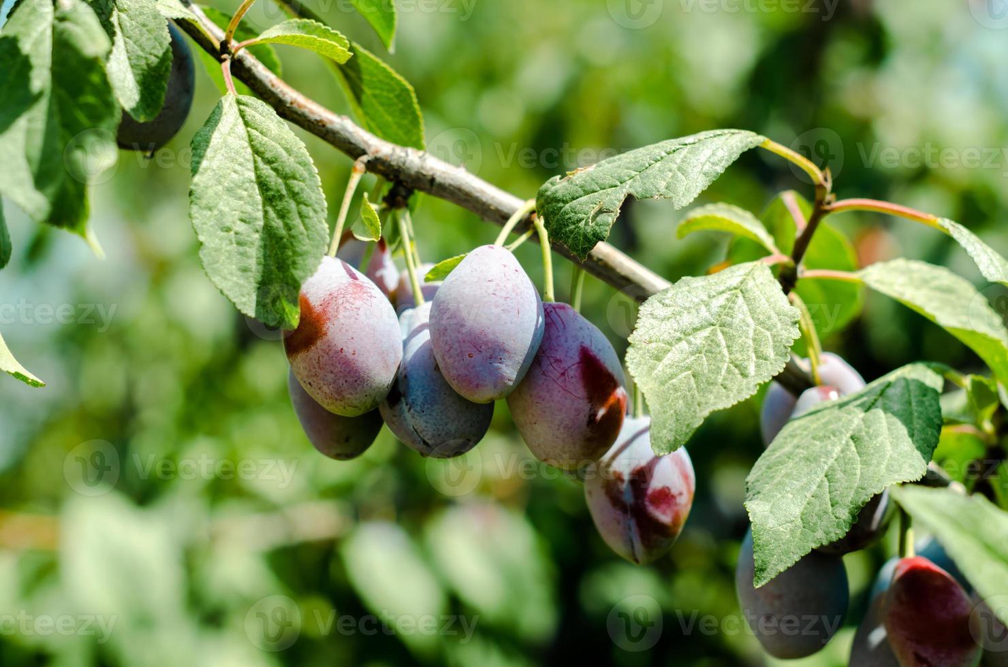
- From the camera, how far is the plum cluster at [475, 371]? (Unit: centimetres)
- roughly 27.3 centimetres
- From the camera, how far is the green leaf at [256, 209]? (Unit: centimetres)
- roughly 26.3 centimetres
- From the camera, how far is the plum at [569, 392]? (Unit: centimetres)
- roughly 28.1 centimetres
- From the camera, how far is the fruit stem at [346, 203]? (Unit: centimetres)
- roughly 29.7 centimetres
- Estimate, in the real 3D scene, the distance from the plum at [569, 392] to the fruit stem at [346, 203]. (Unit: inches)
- roughly 3.0 inches
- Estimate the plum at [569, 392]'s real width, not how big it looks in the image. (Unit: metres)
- roughly 0.028 metres
